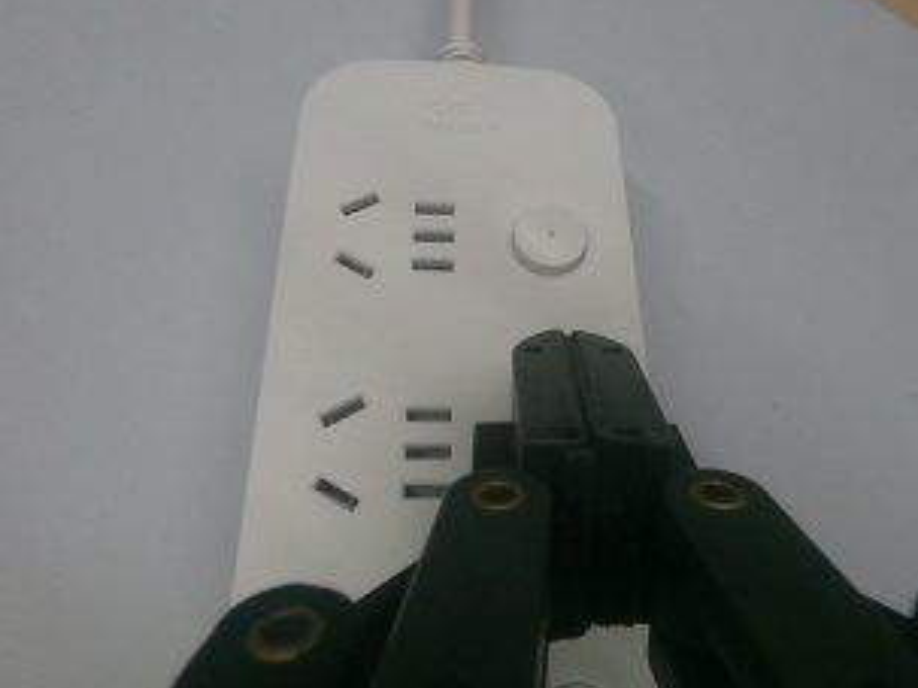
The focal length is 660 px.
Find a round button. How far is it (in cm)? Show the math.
Pixel: (549, 240)
Opposite edges: (513, 240), (586, 240)
Size in the image = 586 - 513 = 73 px
Physical size ≈ 1.4 cm
Distance from the camera = focal length · physical size / size in the image = 660 · 1.4 / 73 = 12.7 cm
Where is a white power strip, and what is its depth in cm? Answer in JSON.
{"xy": [383, 289], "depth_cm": 12.0}
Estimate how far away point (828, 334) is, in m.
0.163
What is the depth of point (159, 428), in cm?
13.7
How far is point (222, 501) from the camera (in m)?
0.132
